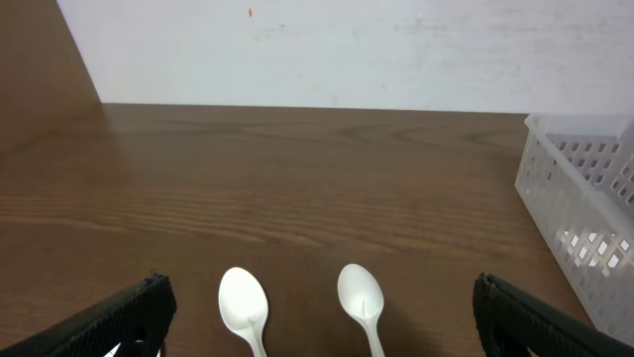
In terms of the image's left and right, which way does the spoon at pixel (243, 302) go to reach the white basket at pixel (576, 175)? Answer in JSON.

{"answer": "right"}

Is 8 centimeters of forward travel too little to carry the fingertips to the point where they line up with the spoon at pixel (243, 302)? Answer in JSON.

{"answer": true}

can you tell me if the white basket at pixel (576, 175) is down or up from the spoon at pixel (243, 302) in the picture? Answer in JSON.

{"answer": "up"}

